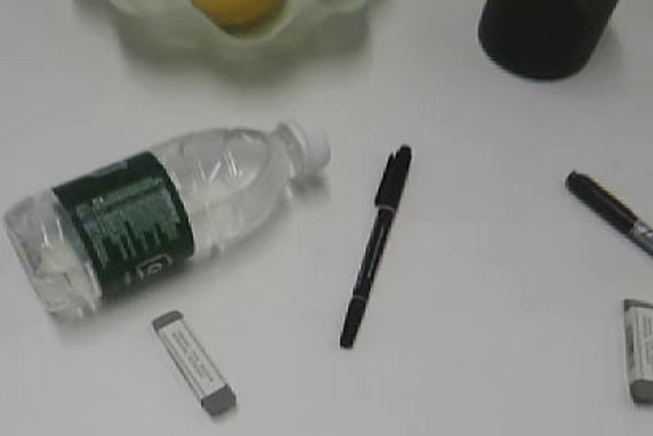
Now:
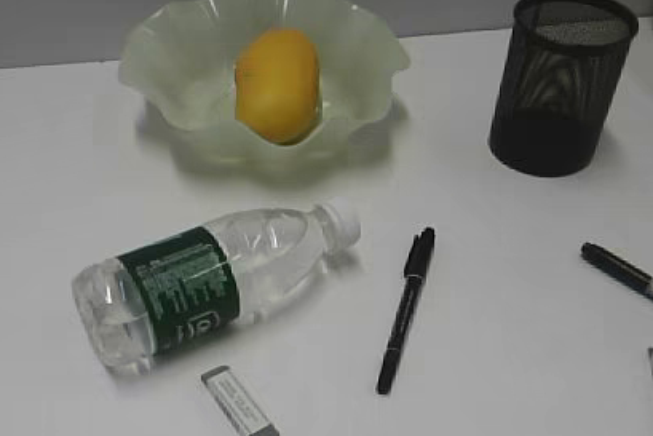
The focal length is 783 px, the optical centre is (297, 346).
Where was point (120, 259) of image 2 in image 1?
[57, 194]
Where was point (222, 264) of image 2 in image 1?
[174, 202]
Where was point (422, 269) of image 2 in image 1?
[395, 198]
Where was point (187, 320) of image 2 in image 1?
[136, 265]
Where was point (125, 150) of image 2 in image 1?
[60, 21]
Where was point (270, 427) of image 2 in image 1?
[226, 388]
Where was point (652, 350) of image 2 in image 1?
[628, 304]
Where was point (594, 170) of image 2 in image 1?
[590, 73]
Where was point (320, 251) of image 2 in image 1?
[284, 178]
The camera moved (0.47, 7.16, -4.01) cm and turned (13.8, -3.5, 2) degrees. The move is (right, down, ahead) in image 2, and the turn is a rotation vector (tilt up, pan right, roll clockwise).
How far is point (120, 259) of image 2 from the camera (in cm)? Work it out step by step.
Same point in image 1: (57, 194)
Lens distortion: small
Corrected for the turn = (57, 194) rotated by (-13.8, 3.5, -2) degrees = (110, 393)
Disparity in y = 393 - 259 = 134 px
Pixels from centre = 393 - 346 = 47 px
Depth = (focal length × move down - pixels from centre × move ahead) / disparity = (783 × 7.16 - 47 × (-4.01)) / 134 = (5606.28 - (-188.47)) / 134 = 5794.75 / 134 = 43.2 cm
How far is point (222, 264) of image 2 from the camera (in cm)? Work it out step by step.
Same point in image 1: (174, 202)
Lens distortion: small
Corrected for the turn = (174, 202) rotated by (-13.8, 3.5, -2) degrees = (223, 396)
Disparity in y = 396 - 264 = 132 px
Pixels from centre = 396 - 346 = 50 px
Depth = (focal length × move down - pixels from centre × move ahead) / disparity = (783 × 7.16 - 50 × (-4.01)) / 132 = (5606.28 - (-200.5)) / 132 = 5806.78 / 132 = 44.0 cm
